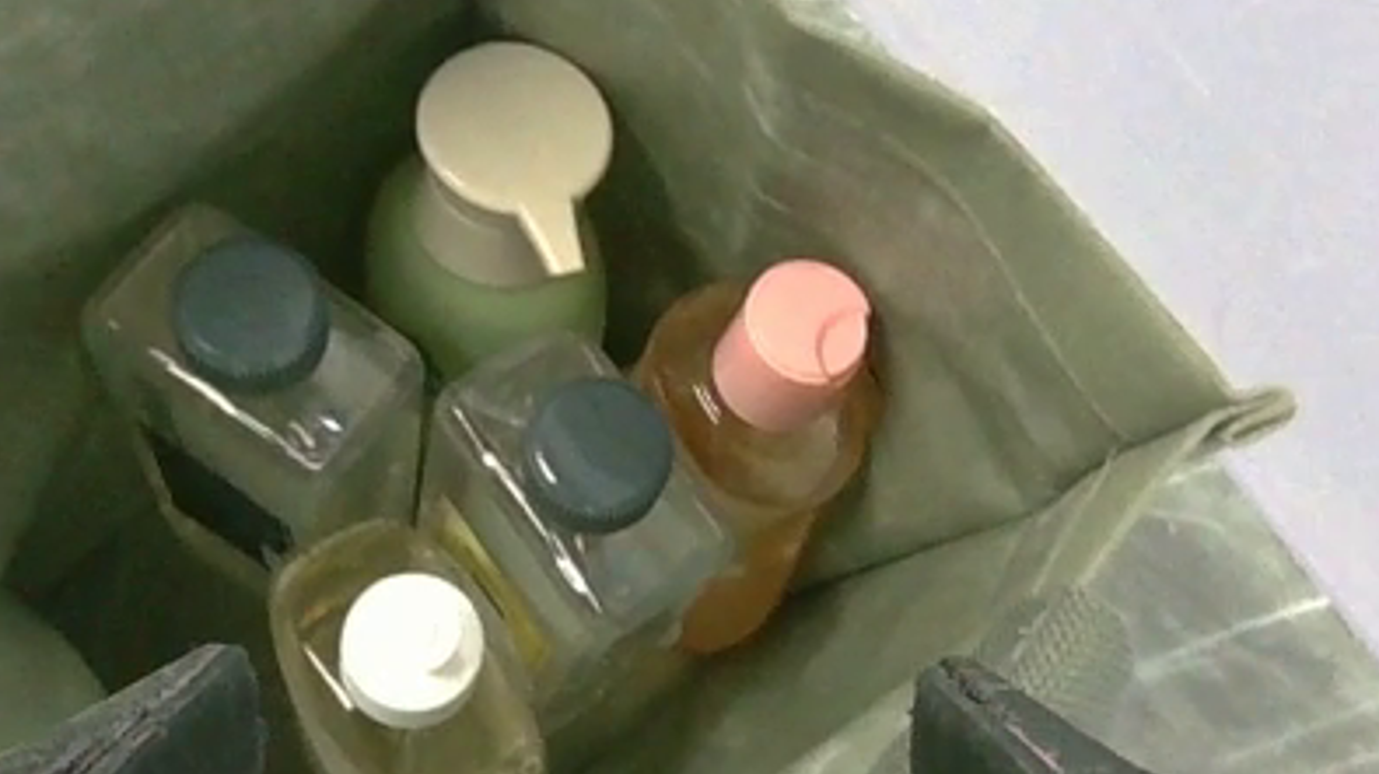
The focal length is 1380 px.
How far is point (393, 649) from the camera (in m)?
0.290
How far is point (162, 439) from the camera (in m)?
0.370
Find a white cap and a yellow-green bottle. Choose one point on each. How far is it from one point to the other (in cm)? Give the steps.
White cap: at (414, 642), depth ≈ 28.9 cm
Yellow-green bottle: at (484, 260), depth ≈ 35.9 cm
Gap in the image plane ≈ 9.3 cm
Depth gap = 35.9 − 28.9 = 7.0 cm
Total distance = √(gap in the image plane² + depth gap²) = √(9.3² + 7.0²) = 11.6 cm
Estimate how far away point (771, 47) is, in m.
0.245
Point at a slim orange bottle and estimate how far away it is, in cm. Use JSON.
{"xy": [757, 372], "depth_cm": 31.4}
